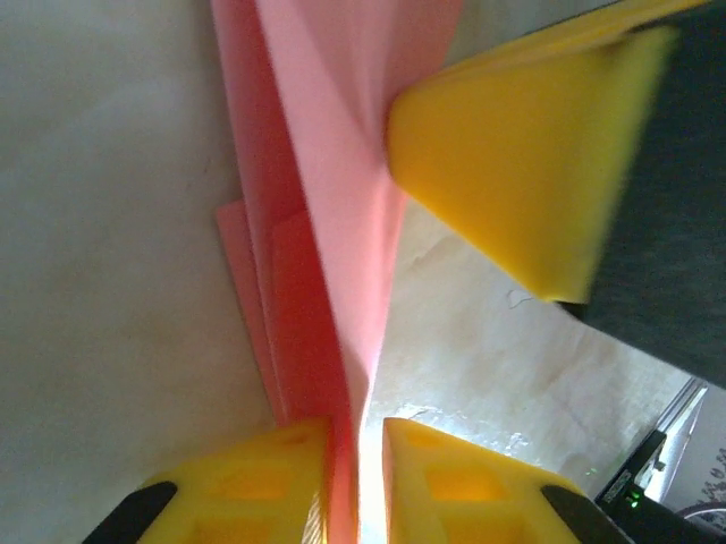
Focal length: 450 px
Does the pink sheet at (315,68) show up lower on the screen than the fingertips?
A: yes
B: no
B
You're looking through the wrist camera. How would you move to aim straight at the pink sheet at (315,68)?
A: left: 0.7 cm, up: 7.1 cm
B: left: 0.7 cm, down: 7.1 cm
A
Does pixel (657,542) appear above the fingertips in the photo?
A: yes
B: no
B
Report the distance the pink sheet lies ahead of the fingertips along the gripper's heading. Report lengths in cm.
0.7 cm
